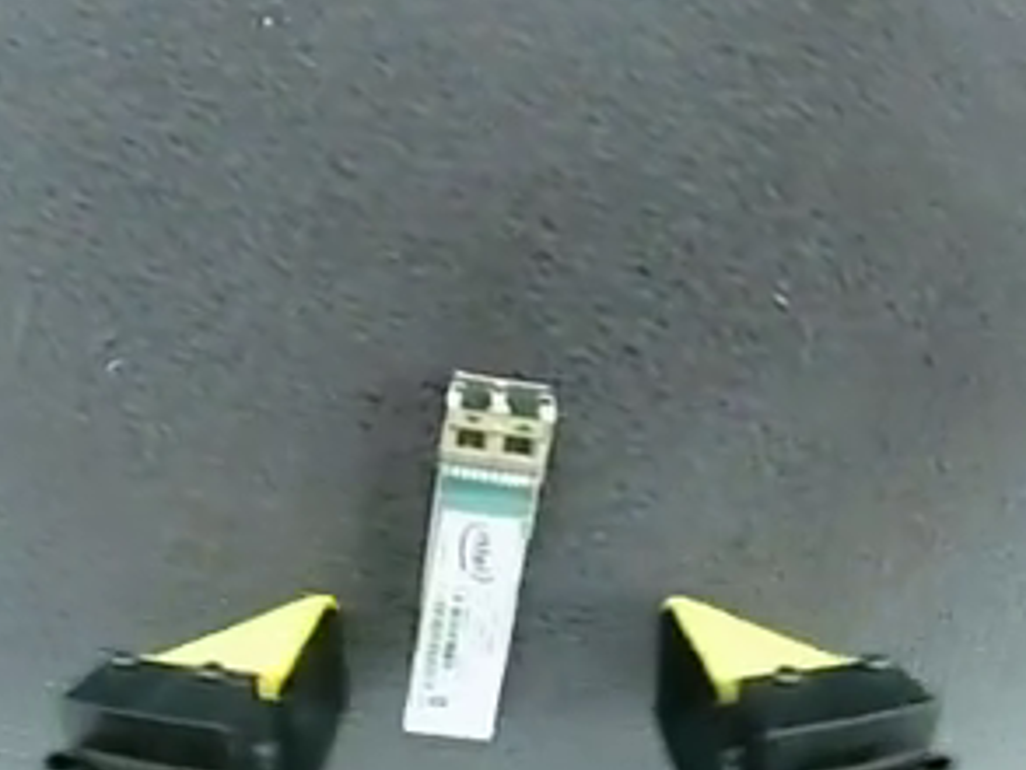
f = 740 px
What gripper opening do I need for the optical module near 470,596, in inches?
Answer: 0.5 in
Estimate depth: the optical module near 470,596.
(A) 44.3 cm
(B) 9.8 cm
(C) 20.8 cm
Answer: (B)
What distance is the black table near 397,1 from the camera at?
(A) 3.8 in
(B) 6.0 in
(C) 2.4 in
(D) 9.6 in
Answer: (A)
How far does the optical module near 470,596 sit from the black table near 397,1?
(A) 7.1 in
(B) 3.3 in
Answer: (B)
